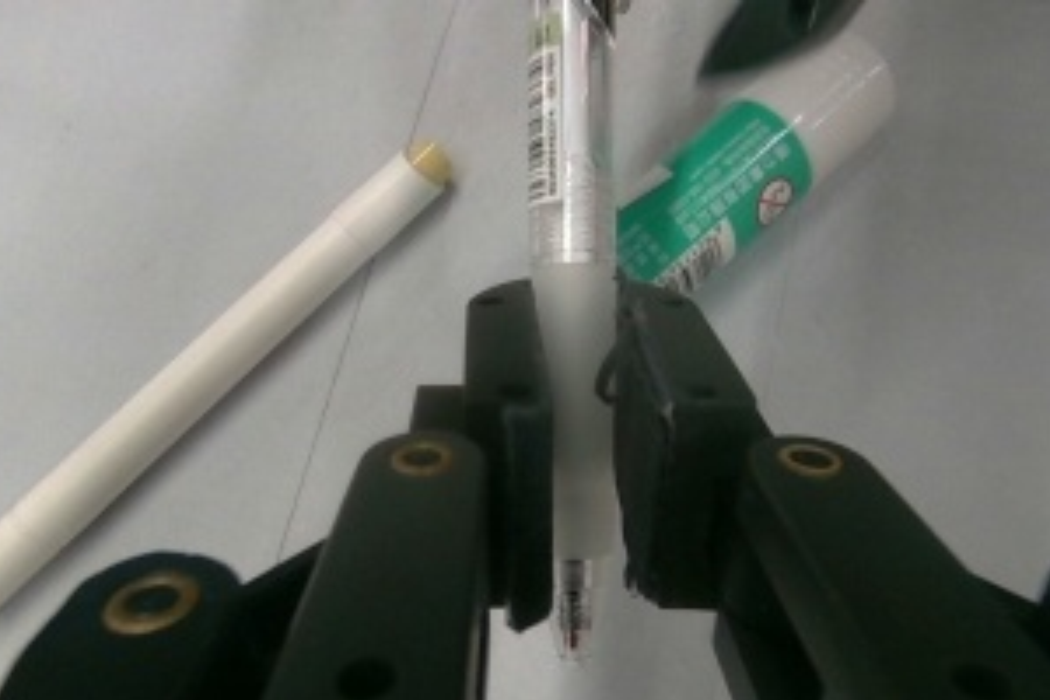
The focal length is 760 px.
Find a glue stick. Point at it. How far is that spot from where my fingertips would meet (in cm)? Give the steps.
Where the fingertips would meet: at (555, 387), depth ≈ 10.8 cm
Glue stick: at (813, 110), depth ≈ 14.9 cm
Ahead = object depth − fingertip depth = 14.9 − 10.8 = 4.1 cm
Right of the fingertips ≈ 5.3 cm
Down from the fingertips ≈ -5.7 cm
Distance = √(ahead² + right² + down²) = √(4.1² + 5.3² + (-5.7)²) = 8.8 cm
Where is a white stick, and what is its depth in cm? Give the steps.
Pixel: (71, 498)
Edges: (161, 372), (202, 415)
Span in pixels = √((202 − 161)² + (415 − 372)²) = 59 px
Actual span ≈ 1.2 cm
Depth = focal length × actual span / span in pixels = 760 × 1.2 / 59 = 15.5 cm
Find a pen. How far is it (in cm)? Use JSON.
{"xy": [568, 190], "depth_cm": 9.5}
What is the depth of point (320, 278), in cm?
16.4
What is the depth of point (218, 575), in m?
0.066
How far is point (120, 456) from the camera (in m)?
0.157
